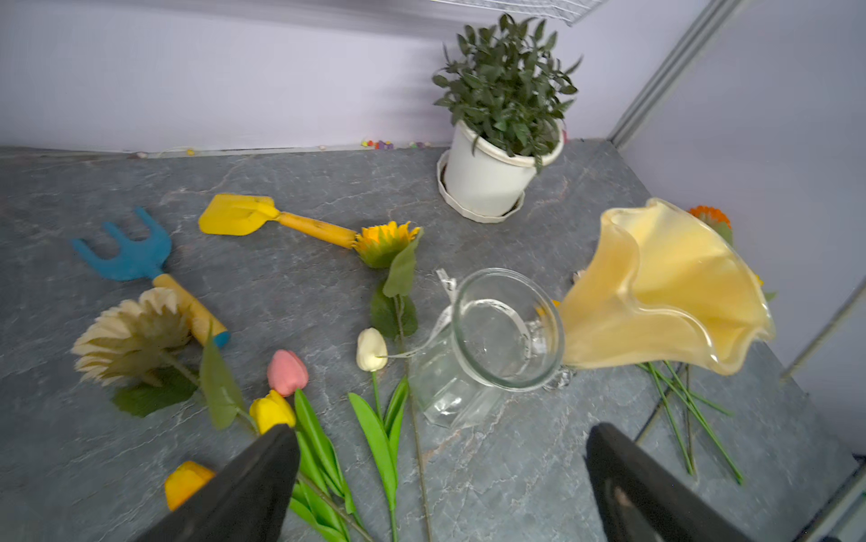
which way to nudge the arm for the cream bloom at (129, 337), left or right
Looks like left.
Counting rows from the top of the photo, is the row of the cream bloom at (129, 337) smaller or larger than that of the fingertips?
The row number is smaller for the cream bloom at (129, 337).
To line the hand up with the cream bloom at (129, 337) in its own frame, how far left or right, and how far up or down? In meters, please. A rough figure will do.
Aligning the claw with the cream bloom at (129, 337) in gripper coordinates takes 0.27 meters to the left and 0.08 meters down.
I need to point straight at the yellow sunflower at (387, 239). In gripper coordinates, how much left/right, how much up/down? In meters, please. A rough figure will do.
The gripper should go 0.06 meters to the left and 0.06 meters down.
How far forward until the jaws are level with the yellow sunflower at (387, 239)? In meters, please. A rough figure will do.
0.30 meters in the pointing direction.
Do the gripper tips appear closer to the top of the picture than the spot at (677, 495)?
Yes.
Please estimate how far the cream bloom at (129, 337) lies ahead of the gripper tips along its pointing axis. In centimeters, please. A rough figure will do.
That'd be 15 centimeters.
